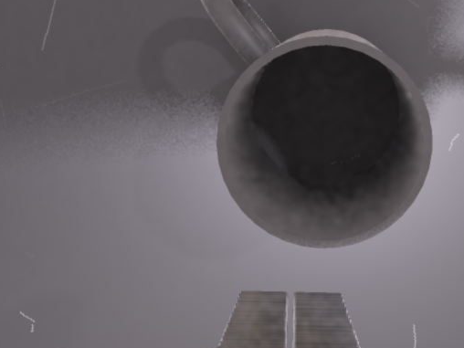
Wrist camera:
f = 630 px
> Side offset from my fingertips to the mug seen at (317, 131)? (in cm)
right by 1.1
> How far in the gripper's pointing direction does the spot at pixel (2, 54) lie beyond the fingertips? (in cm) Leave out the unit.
19.8
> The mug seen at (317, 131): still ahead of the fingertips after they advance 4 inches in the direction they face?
yes
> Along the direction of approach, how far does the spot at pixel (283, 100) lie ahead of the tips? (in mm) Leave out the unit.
187
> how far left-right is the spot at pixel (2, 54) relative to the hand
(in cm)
left by 14.2
